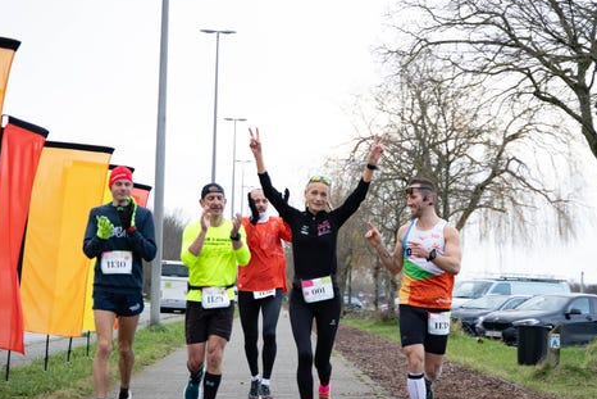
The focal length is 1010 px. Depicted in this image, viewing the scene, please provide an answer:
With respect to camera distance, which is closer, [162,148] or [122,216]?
[122,216]

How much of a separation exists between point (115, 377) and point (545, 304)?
14481mm

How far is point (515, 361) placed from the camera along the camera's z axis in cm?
1877

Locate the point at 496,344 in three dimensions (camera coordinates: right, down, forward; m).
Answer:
(4.80, 3.51, 24.33)

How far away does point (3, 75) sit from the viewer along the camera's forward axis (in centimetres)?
902

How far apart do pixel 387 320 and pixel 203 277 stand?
33294mm

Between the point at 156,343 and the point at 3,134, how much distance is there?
11216 millimetres

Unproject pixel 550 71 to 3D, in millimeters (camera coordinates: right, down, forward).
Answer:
(4166, -2120, 16637)

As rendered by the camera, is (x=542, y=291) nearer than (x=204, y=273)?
No

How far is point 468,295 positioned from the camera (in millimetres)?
36088

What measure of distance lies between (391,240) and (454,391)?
2561 centimetres

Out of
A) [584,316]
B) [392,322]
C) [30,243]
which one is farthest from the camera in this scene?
[392,322]

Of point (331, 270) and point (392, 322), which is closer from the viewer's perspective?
point (331, 270)

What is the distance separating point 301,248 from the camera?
8777 millimetres

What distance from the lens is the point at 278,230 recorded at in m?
10.7

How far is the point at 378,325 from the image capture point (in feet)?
135

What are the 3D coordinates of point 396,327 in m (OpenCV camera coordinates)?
(3.70, 4.84, 37.96)

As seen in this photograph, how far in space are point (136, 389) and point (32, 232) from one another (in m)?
3.07

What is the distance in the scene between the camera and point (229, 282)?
9.37 meters

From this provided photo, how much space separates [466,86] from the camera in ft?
57.5

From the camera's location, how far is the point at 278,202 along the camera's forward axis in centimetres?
895

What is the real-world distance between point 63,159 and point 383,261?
726cm

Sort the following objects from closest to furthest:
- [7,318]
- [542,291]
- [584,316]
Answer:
[7,318]
[584,316]
[542,291]
